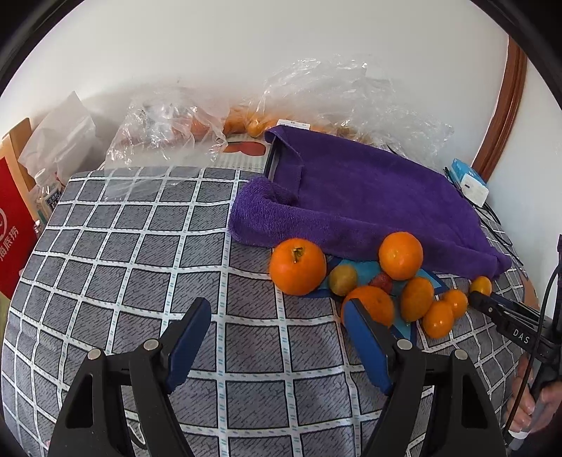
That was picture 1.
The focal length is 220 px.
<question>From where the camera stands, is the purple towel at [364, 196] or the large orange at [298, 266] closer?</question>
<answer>the large orange</answer>
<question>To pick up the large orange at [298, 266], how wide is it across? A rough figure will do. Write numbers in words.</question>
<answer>four centimetres</answer>
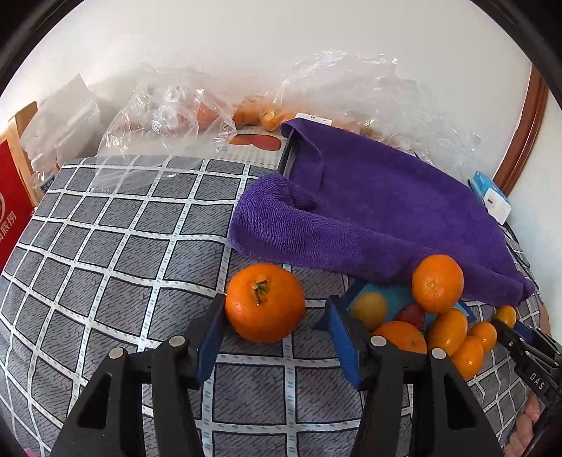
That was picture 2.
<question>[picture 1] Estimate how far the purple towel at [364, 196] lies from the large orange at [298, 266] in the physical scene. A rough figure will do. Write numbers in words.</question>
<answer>seventeen centimetres</answer>
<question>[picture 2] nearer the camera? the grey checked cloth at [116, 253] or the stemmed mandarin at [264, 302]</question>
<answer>the stemmed mandarin</answer>
